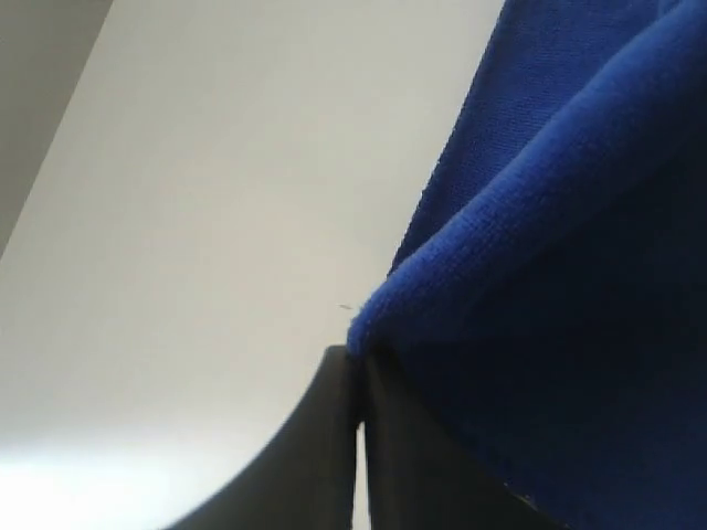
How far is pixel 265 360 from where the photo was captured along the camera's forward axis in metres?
0.25

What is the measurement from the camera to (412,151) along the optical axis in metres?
0.23

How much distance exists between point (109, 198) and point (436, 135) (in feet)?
0.89

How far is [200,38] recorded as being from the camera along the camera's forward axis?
363 mm

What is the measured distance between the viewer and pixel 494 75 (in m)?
0.19

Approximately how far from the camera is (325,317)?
0.24m

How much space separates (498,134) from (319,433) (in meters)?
0.13

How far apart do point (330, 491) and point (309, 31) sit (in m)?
0.27

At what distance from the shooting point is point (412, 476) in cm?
7.0

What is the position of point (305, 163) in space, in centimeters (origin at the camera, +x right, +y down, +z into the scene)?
(-2.3, -3.8, 26.8)

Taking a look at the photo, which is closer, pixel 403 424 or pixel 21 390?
pixel 403 424

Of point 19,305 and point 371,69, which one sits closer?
point 371,69

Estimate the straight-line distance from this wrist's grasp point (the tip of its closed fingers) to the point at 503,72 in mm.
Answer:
123

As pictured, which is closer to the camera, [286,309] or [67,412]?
[286,309]

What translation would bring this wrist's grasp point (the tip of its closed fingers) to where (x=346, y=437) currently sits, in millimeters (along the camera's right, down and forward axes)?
(-3, -2, -36)

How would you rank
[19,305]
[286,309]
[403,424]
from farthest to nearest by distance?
[19,305]
[286,309]
[403,424]

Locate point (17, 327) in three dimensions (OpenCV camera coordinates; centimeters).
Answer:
(-26.9, 7.0, 44.2)

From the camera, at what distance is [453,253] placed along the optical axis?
0.411ft

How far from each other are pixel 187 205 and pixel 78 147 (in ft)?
0.60

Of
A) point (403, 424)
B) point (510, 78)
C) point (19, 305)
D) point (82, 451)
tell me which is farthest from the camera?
point (19, 305)

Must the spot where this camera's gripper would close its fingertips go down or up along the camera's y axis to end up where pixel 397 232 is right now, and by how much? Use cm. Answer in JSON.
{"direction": "up", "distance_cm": 3.5}

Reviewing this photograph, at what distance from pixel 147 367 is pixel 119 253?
0.296 feet

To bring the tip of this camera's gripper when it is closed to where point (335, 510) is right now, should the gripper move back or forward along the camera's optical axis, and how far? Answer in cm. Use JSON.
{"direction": "back", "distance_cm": 5.6}

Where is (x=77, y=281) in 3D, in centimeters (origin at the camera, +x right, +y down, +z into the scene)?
(-19.6, 2.9, 39.2)

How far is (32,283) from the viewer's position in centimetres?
44.2

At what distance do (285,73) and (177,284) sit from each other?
0.438 feet

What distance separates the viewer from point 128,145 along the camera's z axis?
0.39 metres
